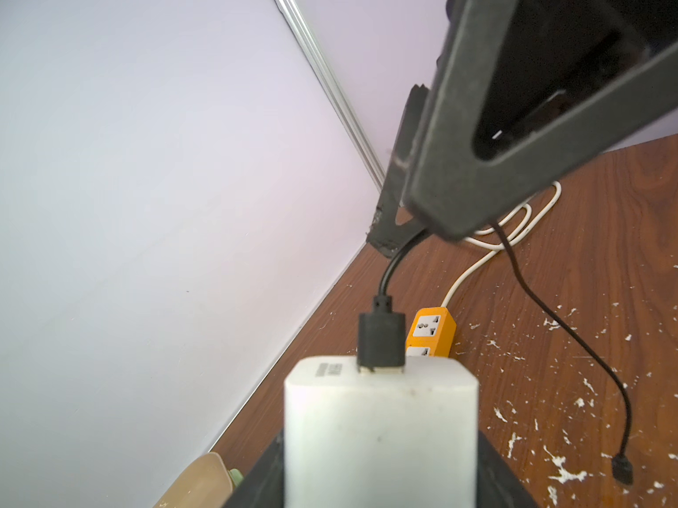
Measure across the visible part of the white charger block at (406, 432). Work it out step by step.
Physical span ≈ 4.4 cm
Opposite edges: (284, 432), (476, 432)
Span in pixels = 476 - 284 = 192 px
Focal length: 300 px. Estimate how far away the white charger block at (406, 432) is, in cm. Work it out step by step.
Depth = focal length · physical span / span in pixels = 300 · 4.4 / 192 = 6.9 cm
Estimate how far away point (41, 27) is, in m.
0.398
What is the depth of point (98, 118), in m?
0.435
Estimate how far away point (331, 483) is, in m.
0.065
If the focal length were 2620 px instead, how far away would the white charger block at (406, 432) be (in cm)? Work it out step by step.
Depth = focal length · physical span / span in pixels = 2620 · 4.4 / 192 = 60.0 cm
